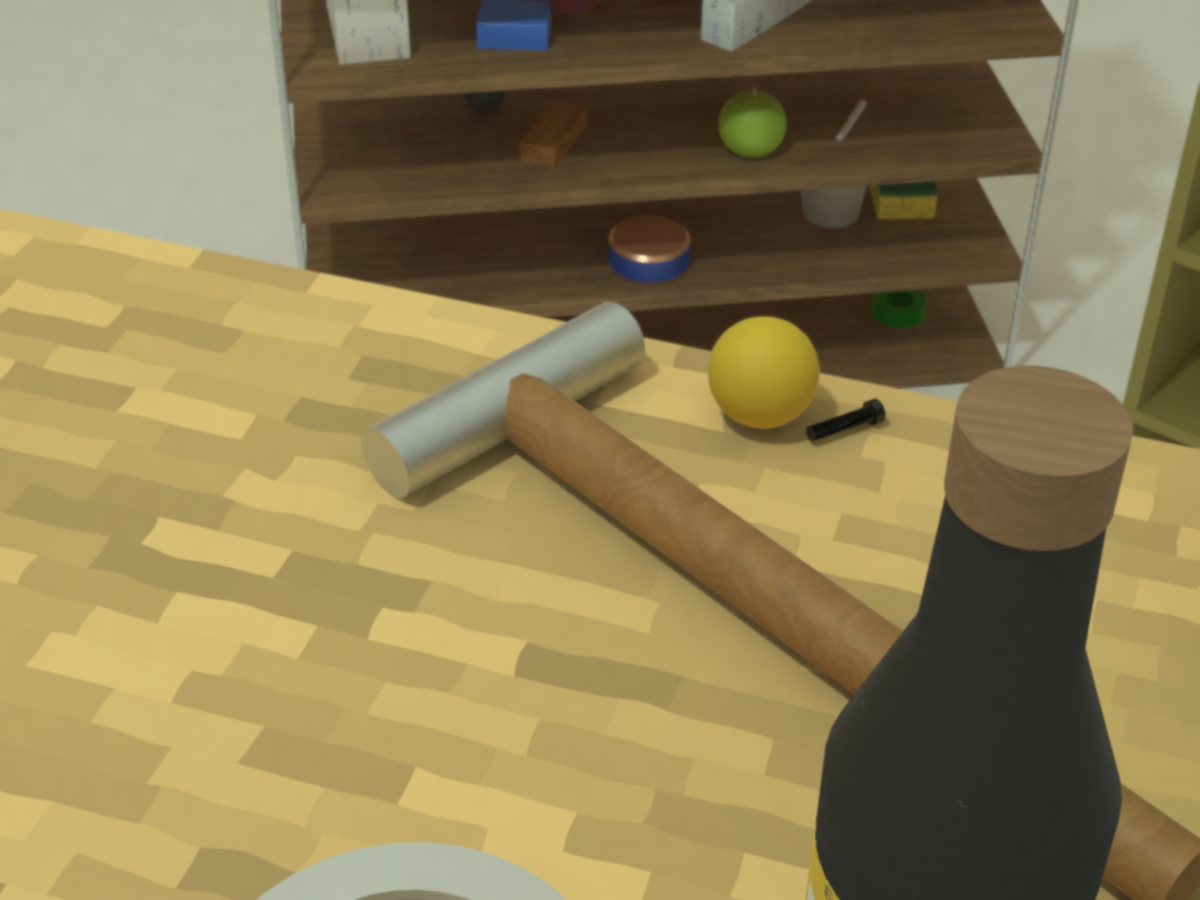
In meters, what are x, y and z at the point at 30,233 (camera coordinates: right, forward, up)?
(-0.233, 0.781, 0.089)

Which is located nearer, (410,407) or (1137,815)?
(1137,815)

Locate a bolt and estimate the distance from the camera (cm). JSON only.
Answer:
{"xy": [848, 420], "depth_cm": 68.2}

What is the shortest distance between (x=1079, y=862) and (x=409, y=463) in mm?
324

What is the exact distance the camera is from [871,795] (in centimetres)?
37.1

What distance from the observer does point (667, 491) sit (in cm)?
62.4

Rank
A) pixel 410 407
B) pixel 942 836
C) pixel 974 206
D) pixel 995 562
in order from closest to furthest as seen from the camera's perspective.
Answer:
pixel 995 562
pixel 942 836
pixel 410 407
pixel 974 206

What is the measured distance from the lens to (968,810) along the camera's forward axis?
0.36 m

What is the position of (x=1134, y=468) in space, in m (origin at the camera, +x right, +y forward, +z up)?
(0.189, 0.673, -0.007)

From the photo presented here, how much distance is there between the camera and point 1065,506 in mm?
321

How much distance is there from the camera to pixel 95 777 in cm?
56.3

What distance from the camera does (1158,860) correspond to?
1.685 ft

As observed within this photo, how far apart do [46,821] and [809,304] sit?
1705mm

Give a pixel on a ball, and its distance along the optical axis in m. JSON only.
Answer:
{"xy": [763, 372], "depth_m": 0.661}

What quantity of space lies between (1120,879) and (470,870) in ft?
0.58

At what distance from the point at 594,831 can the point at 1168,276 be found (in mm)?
1246

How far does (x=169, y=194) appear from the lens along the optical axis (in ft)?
7.82

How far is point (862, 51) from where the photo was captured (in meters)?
1.82
